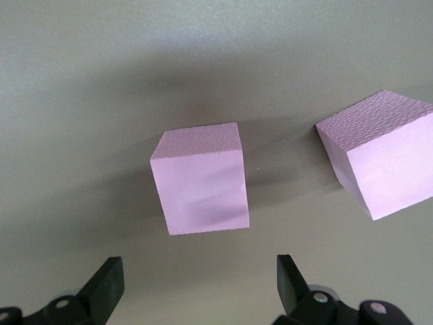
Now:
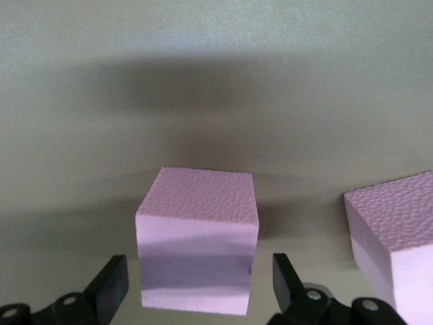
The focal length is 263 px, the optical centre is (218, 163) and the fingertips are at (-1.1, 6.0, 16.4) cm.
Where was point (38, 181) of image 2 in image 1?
[68, 163]
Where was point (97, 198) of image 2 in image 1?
[118, 168]
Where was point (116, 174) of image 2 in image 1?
[129, 145]
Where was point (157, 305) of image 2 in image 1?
[181, 231]
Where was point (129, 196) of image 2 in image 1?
[143, 161]
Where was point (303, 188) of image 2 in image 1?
[281, 126]
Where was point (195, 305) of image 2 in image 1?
[209, 226]
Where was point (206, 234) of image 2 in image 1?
[204, 165]
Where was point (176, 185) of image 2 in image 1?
[177, 139]
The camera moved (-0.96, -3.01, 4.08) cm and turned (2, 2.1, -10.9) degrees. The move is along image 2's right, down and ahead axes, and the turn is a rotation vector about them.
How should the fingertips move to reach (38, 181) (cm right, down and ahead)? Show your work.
Match in image 1: (68, 163)
Lens distortion: small
Without the rotation = (68, 163) rotated by (-2, -2.1, 10.9) degrees = (57, 142)
Parallax in y = 142 - 181 = -39 px
Pixels from centre = 142 - 163 = -21 px
Depth = (focal length × move down - pixels from centre × move ahead) / parallax = (263 × (-3.01) - (-21) × 4.08) / (-39) = (-791.63 - (-85.68)) / (-39) = -705.95 / (-39) = 18.1 cm
Right of the camera ≈ -12.6 cm
Down from the camera ≈ 1.2 cm
Offset = (right, down, depth) - fingertips = (-12.6, 1.2, 18.1) - (-1.1, 6.0, 16.4) = (-11.5, -4.8, 1.7) cm
Is that point where the fingertips would close? no
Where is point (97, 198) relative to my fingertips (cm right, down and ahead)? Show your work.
Match in image 1: (118, 168)
Lens distortion: small
Without the rotation = (118, 168) rotated by (-2, -2.1, 10.9) degrees = (107, 157)
Parallax in y = 157 - 198 = -41 px
Pixels from centre = 157 - 163 = -6 px
Depth = (focal length × move down - pixels from centre × move ahead) / parallax = (263 × (-3.01) - (-6) × 4.08) / (-41) = (-791.63 - (-24.48)) / (-41) = -767.15 / (-41) = 18.7 cm
Right of the camera = (x - centre x) × depth / focal length = (97 - 218) × 18.7 / 263 = -8.6 cm
Down from the camera = (y - centre y) × depth / focal length = (198 - 163) × 18.7 / 263 = 2.5 cm
Offset = (right, down, depth) - fingertips = (-8.6, 2.5, 18.7) - (-1.1, 6.0, 16.4) = (-7.5, -3.5, 2.3) cm
Is that point where the fingertips would close? no
